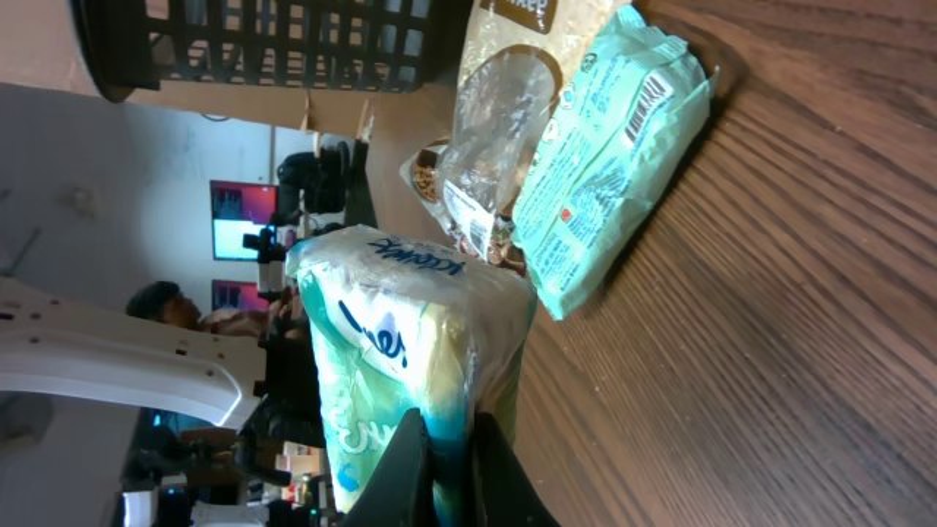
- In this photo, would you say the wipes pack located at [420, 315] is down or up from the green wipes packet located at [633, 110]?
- Down
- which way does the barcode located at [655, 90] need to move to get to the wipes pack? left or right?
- Left
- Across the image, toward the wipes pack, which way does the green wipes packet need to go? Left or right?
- Left
